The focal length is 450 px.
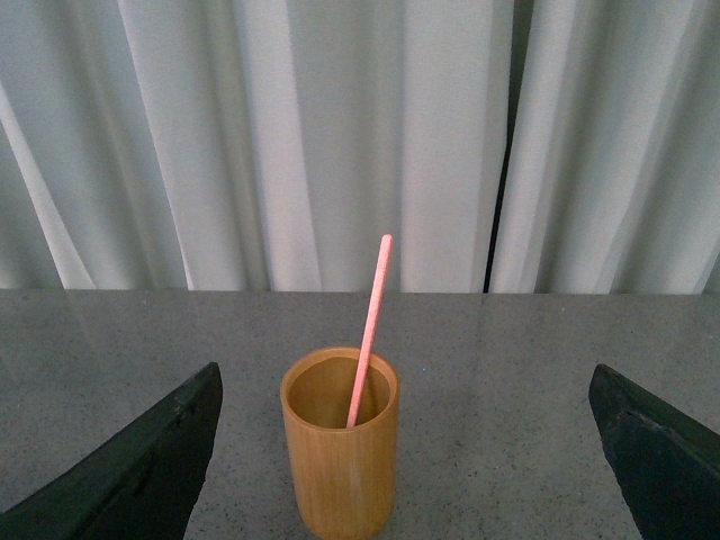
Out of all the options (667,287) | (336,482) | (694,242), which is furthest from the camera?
(667,287)

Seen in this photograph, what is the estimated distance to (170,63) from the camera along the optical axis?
0.497 m

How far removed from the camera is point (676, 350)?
53.2cm

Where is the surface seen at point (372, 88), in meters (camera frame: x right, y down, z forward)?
(0.015, -0.227, 0.540)

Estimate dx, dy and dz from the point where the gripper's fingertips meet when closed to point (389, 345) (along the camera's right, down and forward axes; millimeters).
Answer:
(27, 63, 445)

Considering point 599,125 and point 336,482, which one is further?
point 599,125

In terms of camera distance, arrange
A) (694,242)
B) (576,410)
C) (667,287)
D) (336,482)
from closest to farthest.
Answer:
(336,482), (576,410), (694,242), (667,287)

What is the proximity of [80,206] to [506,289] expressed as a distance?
0.602m

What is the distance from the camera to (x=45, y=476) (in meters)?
0.395

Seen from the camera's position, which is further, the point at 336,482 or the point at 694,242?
the point at 694,242

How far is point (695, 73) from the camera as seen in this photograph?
515 mm

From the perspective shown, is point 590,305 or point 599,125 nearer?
point 599,125

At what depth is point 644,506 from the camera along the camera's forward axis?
0.271 feet

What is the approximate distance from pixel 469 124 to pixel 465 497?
0.393 metres

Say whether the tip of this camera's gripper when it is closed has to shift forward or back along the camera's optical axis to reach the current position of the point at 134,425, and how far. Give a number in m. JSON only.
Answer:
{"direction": "back", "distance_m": 0.022}

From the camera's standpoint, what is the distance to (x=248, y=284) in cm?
68.9

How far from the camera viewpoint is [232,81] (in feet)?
1.803

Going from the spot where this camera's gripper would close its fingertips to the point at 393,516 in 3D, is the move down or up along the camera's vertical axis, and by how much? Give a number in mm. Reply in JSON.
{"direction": "down", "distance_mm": 170}

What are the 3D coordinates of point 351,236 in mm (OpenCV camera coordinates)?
(-13, -54, 621)

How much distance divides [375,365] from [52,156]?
1.673 feet

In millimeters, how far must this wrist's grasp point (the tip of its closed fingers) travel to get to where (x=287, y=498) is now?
322

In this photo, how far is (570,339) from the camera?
55.2 cm

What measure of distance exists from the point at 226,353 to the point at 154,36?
1.189ft

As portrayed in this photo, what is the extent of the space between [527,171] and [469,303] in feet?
0.622

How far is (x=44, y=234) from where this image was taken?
2.119 ft

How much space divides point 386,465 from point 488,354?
10.21 inches

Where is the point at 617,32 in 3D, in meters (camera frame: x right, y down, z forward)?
(0.289, -0.275, 0.500)
